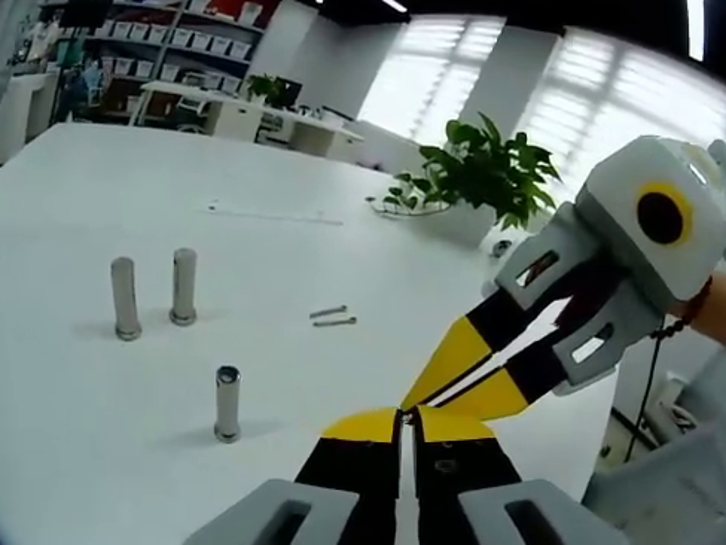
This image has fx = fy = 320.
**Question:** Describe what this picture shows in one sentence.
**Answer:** Two grippers with yellow-tipped fingers meet over a white table holding several metal pins, with an office-like room behind.

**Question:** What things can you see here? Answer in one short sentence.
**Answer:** I can see metal pins, two grippers, a leafy plant, a table, shelves with bins, and windows with blinds.

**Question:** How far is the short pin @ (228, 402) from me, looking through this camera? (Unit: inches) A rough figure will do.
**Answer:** 6

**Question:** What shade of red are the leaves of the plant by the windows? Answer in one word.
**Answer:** Green

